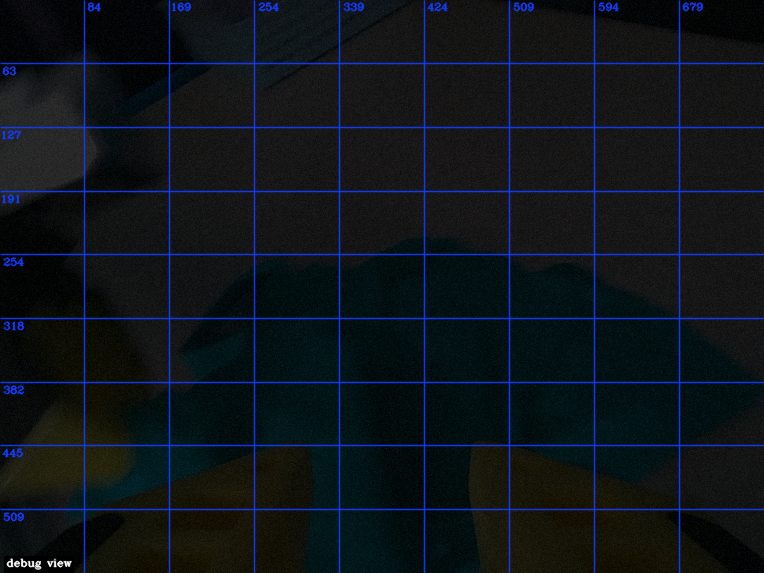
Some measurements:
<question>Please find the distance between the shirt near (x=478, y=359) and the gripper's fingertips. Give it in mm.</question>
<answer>177 mm</answer>
